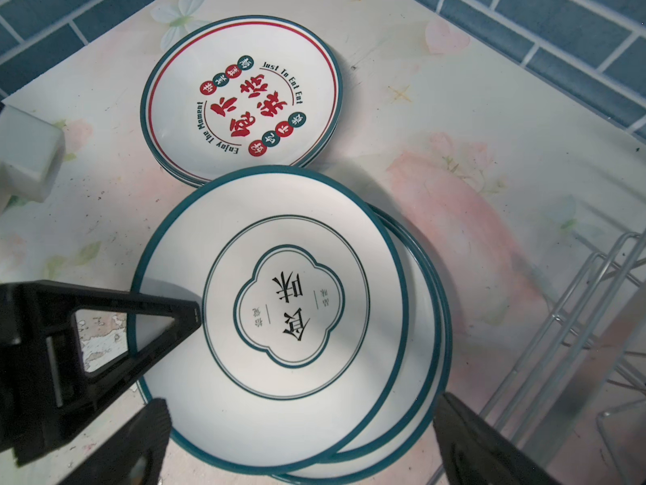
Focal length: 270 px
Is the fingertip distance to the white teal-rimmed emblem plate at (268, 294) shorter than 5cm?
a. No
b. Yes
a.

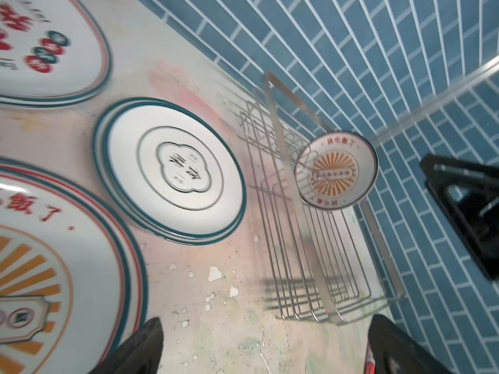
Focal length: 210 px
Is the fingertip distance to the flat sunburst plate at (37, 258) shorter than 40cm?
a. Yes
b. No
a.

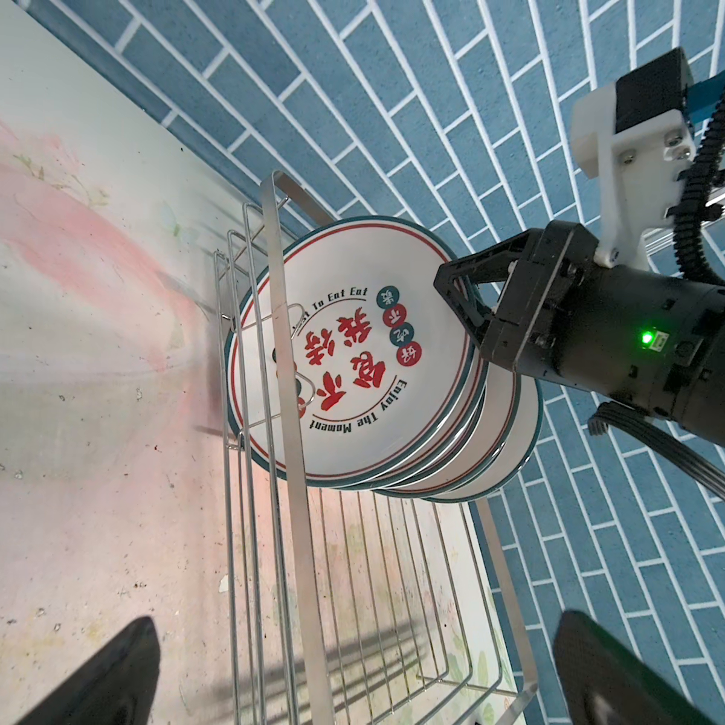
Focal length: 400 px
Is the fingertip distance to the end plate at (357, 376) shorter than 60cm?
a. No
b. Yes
b.

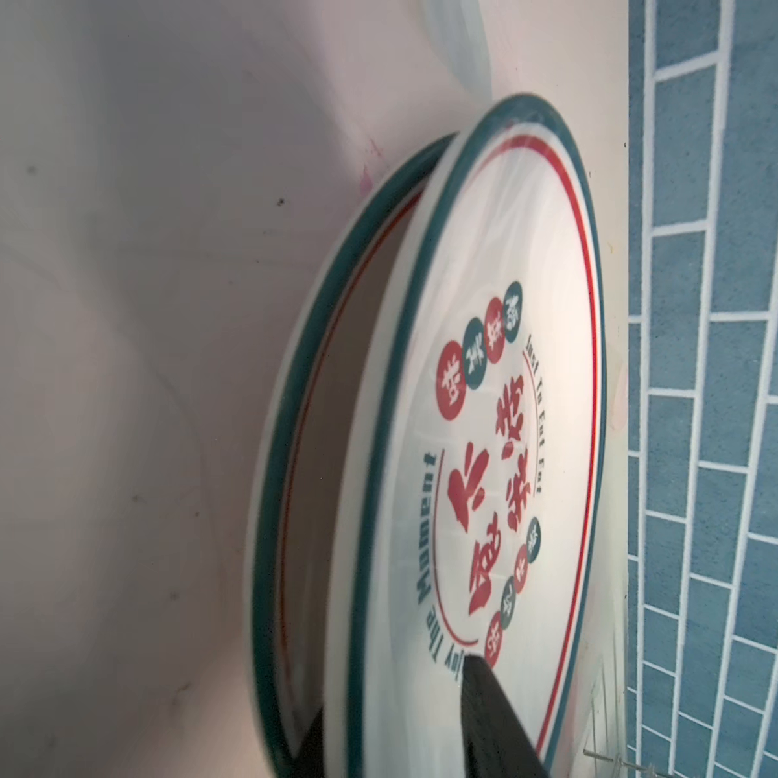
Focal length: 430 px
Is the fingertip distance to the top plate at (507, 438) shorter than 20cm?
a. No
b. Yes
b.

